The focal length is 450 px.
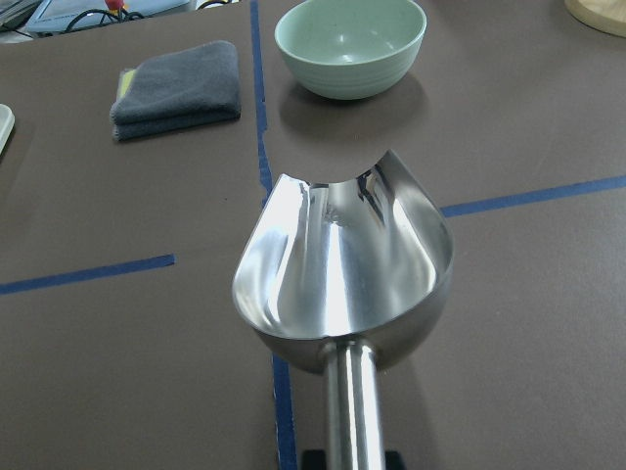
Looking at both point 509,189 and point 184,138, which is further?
point 184,138

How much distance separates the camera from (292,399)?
25.9 cm

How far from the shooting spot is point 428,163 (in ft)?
1.194

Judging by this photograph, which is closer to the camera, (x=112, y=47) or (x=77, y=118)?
(x=77, y=118)

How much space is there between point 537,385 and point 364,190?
0.143 meters

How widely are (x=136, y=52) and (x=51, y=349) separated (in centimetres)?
37.7

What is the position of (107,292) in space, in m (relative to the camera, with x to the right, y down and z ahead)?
(-0.147, 0.042, 0.322)

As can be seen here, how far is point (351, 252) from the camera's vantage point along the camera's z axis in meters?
0.217

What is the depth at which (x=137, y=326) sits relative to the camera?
30.2 cm

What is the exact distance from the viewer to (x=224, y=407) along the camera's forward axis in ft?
0.856

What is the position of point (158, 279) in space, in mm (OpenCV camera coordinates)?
(-111, 33, 324)

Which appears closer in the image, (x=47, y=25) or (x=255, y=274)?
(x=255, y=274)

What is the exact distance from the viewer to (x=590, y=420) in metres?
0.234

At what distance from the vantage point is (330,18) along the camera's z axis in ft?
1.469

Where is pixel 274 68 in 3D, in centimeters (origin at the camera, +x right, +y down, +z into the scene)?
(-4.2, -17.5, 47.8)

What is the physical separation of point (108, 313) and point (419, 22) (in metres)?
0.348

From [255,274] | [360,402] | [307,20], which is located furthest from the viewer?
[307,20]

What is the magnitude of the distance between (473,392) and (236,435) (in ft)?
0.438

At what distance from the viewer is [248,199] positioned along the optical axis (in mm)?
363

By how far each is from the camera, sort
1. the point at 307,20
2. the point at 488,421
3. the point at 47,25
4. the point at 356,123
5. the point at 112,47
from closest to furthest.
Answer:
the point at 488,421 → the point at 356,123 → the point at 307,20 → the point at 112,47 → the point at 47,25

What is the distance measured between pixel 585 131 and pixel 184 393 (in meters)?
0.359

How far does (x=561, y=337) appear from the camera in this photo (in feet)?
0.863

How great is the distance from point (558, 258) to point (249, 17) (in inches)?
17.79
